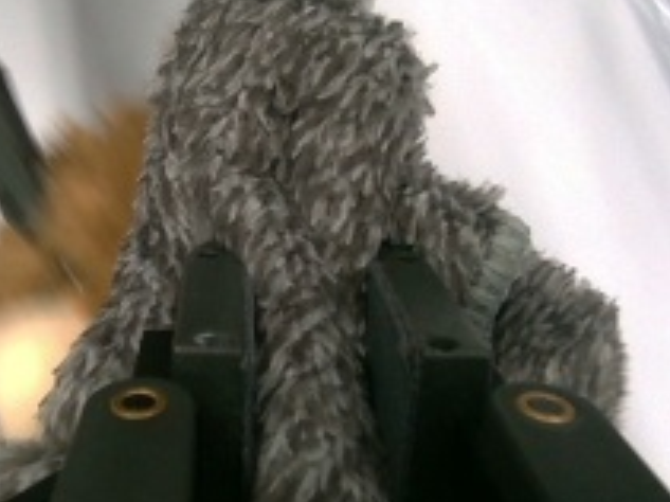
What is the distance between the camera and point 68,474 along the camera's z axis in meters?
0.056

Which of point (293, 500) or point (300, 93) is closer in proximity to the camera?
point (293, 500)

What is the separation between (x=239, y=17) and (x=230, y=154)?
0.029 metres

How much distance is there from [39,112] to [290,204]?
179mm

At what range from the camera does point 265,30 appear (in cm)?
11.1

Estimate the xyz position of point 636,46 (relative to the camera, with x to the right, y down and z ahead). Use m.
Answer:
(0.112, -0.078, 0.278)

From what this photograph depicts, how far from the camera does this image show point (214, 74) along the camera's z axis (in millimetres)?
109

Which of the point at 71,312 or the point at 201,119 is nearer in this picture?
the point at 201,119

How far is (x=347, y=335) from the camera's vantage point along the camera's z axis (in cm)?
8.9

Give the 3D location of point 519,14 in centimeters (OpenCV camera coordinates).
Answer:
(7.0, -9.1, 27.7)

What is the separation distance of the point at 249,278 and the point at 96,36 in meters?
0.200

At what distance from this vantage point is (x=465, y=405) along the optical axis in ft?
0.241

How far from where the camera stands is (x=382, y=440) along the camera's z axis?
0.081 metres

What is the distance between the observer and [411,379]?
73 mm

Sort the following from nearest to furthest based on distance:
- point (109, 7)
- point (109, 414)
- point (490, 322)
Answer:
point (109, 414) → point (490, 322) → point (109, 7)

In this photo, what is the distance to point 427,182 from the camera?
0.340 ft

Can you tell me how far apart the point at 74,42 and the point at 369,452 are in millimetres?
224

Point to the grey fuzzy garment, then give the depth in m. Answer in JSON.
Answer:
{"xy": [306, 131], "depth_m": 0.103}
